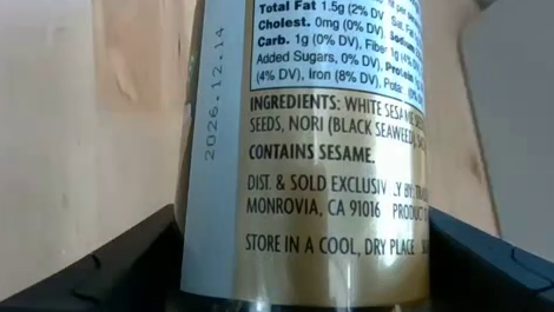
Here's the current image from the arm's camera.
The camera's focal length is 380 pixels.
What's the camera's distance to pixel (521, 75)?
Pixel (521, 75) sits about 214 mm away.
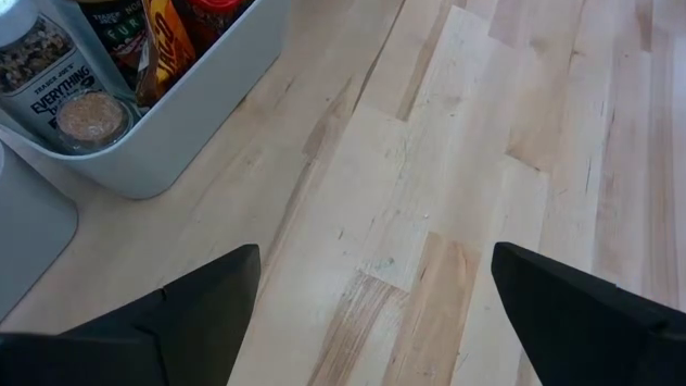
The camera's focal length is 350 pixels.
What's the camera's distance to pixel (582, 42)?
Pixel (582, 42) sits about 366 mm away.
